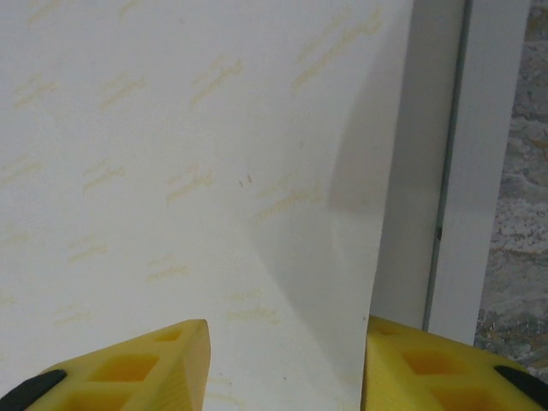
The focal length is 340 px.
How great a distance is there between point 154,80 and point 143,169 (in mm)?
43

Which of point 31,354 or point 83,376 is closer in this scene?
point 83,376

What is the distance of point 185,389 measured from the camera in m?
0.072

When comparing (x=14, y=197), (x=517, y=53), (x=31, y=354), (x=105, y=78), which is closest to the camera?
(x=517, y=53)

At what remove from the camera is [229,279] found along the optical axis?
157 millimetres

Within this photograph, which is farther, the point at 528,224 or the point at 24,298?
the point at 24,298

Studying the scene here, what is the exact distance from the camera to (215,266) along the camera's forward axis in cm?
15.9

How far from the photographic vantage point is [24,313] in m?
0.211

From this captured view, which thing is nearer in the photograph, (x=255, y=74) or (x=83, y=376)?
(x=83, y=376)

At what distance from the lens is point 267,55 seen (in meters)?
0.136

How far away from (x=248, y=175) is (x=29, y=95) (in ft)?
0.441

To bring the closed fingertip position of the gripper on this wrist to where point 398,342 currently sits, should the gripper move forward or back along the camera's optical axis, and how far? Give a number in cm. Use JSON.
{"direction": "back", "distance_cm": 2.1}

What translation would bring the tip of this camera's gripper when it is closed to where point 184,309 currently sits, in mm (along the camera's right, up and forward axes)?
(-46, -17, 74)

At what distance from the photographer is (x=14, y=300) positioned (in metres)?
0.212

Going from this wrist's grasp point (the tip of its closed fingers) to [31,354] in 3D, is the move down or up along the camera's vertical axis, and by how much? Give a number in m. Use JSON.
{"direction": "down", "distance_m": 0.062}

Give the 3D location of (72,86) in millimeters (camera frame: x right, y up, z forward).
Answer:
(-105, 62, 171)

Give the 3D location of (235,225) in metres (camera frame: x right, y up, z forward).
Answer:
(-0.018, -0.009, 0.153)

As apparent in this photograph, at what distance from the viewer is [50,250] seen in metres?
0.196

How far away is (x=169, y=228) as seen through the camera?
0.166 meters

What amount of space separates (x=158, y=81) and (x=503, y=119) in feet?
0.501

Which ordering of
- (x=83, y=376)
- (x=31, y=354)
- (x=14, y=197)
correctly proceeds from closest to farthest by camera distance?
(x=83, y=376), (x=14, y=197), (x=31, y=354)

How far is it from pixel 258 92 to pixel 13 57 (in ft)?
0.473

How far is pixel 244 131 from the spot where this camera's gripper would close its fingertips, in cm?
8.7

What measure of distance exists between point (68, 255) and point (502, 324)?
0.755ft

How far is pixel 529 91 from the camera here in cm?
13.6

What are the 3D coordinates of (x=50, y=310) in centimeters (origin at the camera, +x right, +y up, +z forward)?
(-13.8, -6.4, 20.3)

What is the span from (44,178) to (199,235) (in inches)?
4.04
